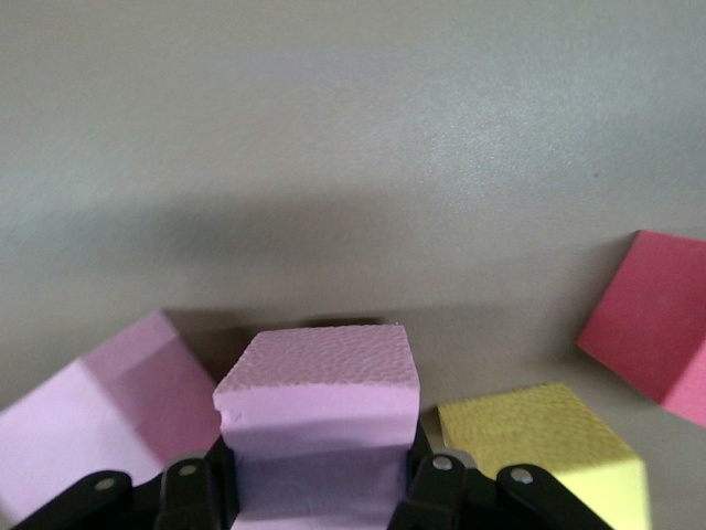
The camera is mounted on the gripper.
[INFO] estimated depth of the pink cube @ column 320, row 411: 12.9cm.
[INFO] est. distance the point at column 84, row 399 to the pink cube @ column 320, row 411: 8.7cm.
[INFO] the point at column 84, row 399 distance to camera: 14.8cm.
